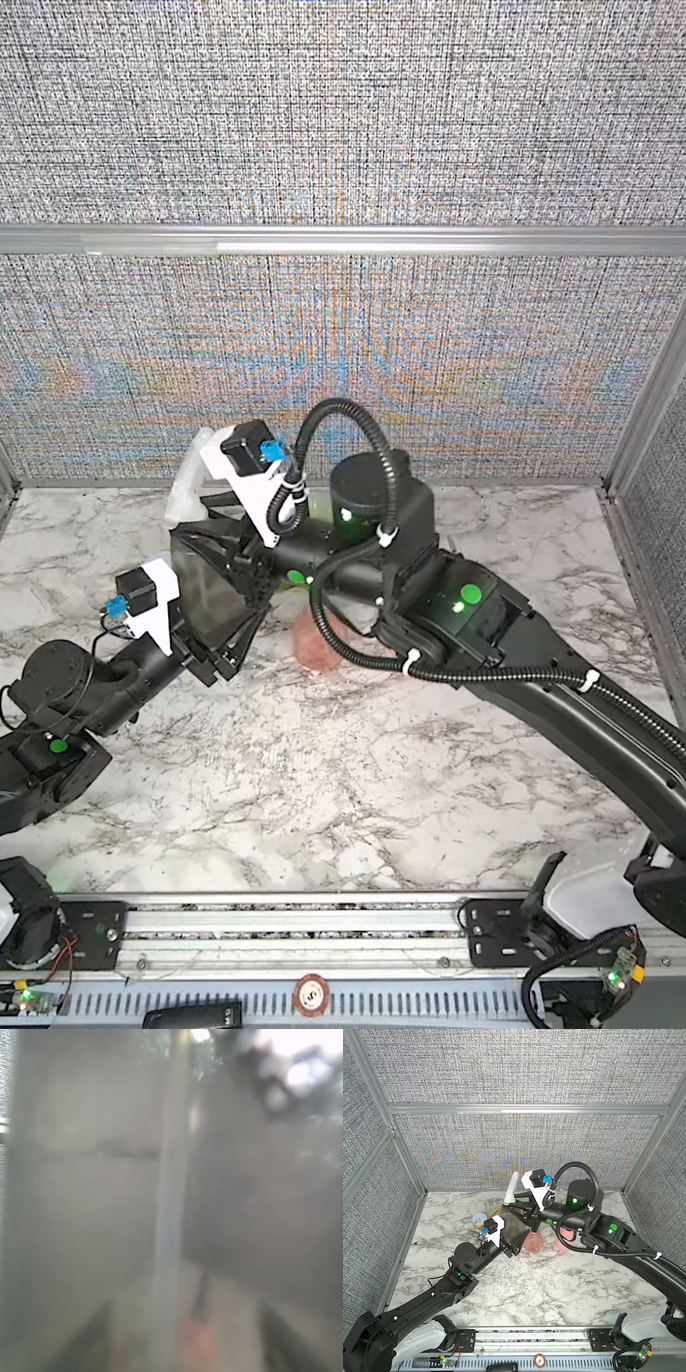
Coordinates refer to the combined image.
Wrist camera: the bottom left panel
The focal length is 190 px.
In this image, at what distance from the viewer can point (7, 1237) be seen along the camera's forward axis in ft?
1.234

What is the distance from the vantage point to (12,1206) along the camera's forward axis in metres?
0.378

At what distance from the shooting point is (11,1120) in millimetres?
384

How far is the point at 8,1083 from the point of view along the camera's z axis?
0.403 metres

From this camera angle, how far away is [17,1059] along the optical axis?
39.5 cm

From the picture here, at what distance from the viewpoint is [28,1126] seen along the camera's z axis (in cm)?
37.8

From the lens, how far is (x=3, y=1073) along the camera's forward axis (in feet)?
1.325

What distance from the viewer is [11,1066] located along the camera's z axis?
40.1 cm
